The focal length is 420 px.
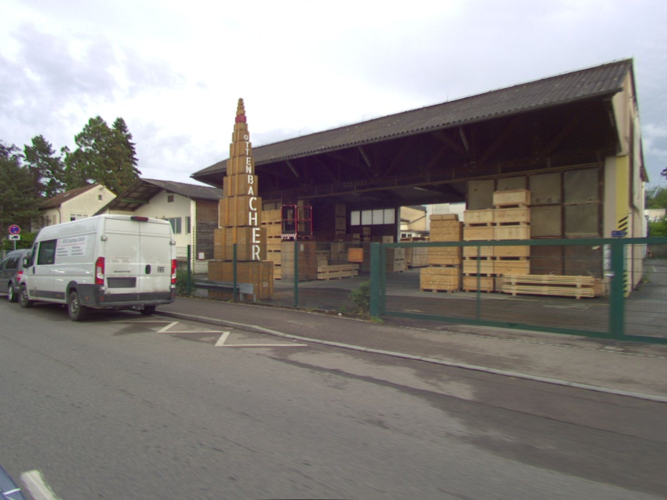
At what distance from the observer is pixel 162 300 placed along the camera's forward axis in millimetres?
10138

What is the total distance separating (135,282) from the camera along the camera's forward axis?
31.7ft

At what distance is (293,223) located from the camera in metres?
21.1

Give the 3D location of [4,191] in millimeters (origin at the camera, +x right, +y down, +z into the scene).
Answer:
(-37528, -6490, 45230)

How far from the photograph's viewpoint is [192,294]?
1371cm

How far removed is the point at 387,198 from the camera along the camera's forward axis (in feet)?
97.7

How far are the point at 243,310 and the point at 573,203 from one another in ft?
37.2

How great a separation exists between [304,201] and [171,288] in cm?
1179

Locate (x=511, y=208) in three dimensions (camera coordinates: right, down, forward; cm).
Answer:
(608, -141, 1472)

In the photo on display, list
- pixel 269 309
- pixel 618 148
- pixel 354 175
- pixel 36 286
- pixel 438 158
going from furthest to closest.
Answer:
pixel 354 175
pixel 438 158
pixel 618 148
pixel 36 286
pixel 269 309

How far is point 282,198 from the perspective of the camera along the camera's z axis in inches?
883

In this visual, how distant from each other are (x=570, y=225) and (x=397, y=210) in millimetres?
15396

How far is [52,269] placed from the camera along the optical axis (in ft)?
34.8

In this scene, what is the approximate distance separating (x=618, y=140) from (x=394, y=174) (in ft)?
25.8

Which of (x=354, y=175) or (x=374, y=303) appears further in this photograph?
(x=354, y=175)

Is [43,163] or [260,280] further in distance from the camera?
[43,163]

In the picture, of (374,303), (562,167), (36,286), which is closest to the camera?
(374,303)

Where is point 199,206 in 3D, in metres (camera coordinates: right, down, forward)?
(-8.70, -2.75, 26.38)

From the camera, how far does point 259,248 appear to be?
13.4 m

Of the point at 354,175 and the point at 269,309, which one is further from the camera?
the point at 354,175

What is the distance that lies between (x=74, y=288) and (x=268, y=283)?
5519 mm

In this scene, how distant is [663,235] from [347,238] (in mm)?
21711

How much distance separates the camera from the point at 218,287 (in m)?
13.4
